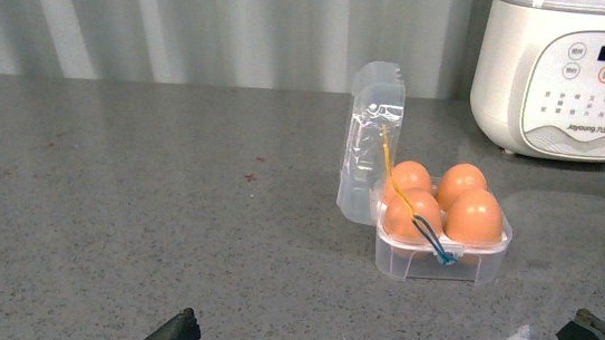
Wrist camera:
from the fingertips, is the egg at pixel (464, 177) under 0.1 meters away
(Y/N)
N
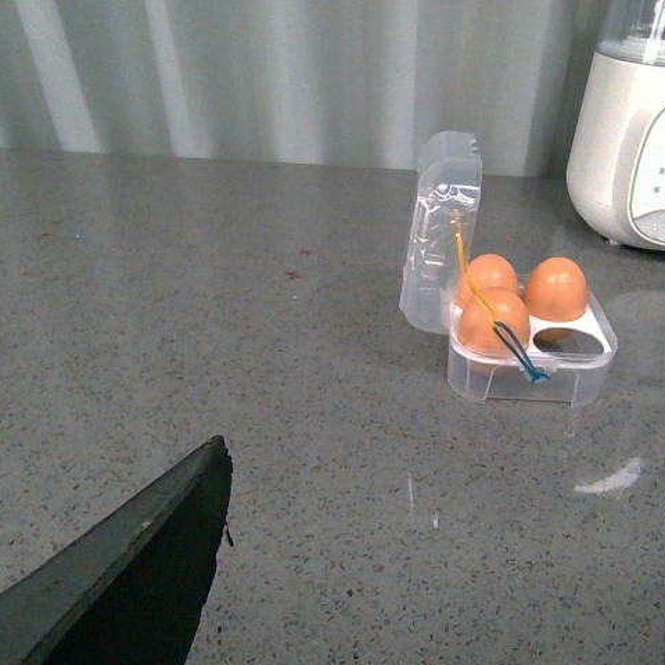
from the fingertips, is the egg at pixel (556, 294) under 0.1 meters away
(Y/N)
N
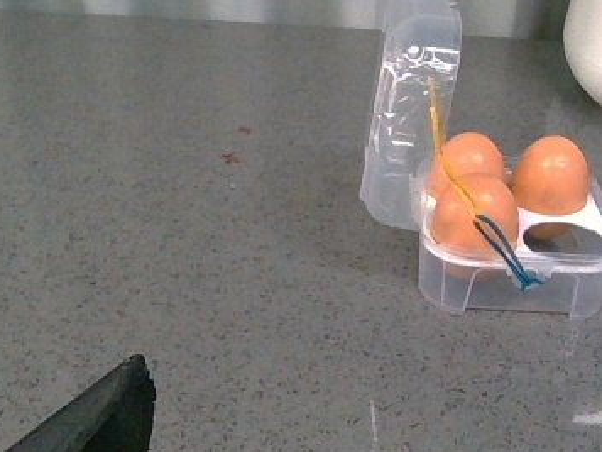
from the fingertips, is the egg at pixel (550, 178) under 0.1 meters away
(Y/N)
N
